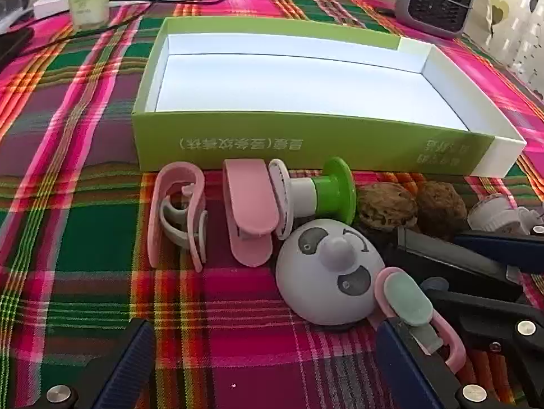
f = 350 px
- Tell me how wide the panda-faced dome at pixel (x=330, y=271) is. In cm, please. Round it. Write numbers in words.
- four centimetres
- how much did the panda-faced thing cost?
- can't tell from the photo
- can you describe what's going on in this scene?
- an open, empty box with green sides and a white inside sits on a colorful plaid cloth. in front of it is a row of small things, including pink clips, a white dome with a panda face, a couple of walnuts and a green and white plastic piece. dark gripper parts show along the bottom and right edges.
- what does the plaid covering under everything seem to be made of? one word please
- fabric
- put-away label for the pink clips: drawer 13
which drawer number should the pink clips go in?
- drawer 13
